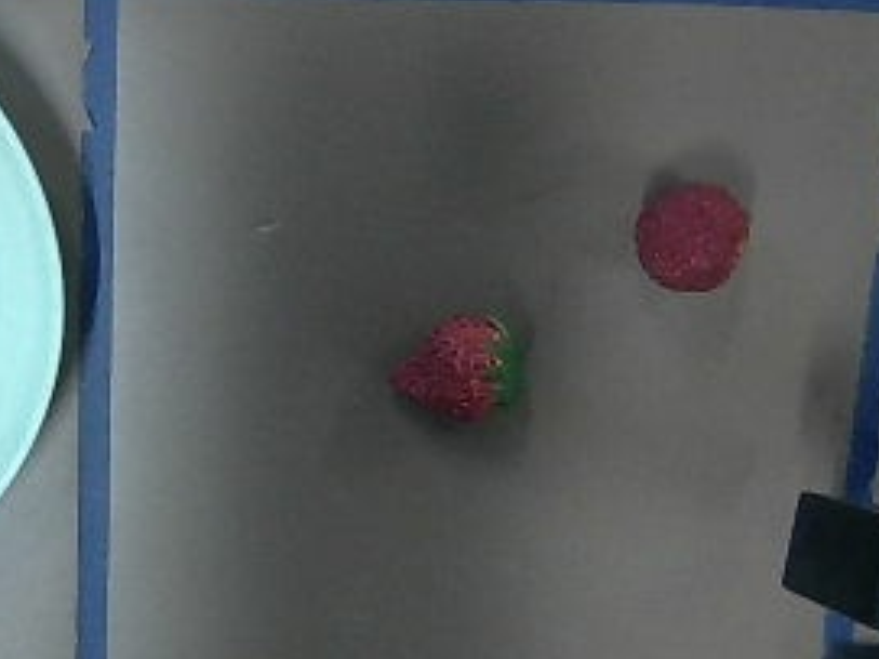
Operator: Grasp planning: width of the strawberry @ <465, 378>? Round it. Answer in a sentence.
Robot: The physical width of the strawberry @ <465, 378> comes out to 0.03 metres.
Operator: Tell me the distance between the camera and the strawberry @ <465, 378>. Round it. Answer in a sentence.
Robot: The distance between the camera and the strawberry @ <465, 378> comes out to 0.43 metres.
